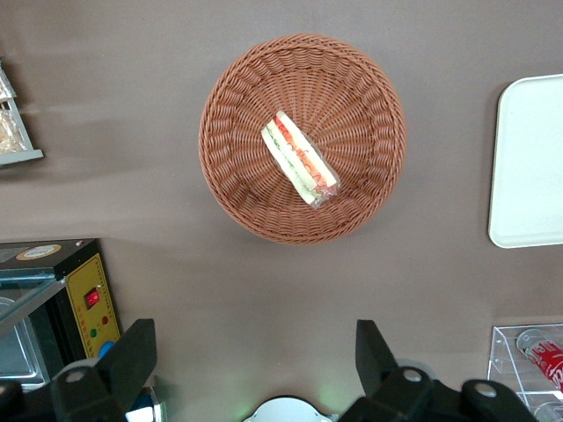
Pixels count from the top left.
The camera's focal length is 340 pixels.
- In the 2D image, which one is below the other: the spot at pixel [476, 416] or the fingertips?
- the spot at pixel [476, 416]
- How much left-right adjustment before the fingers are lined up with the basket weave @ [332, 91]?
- right 8.6 cm
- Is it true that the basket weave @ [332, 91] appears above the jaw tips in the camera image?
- yes
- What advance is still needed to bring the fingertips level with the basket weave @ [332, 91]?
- about 36.7 cm
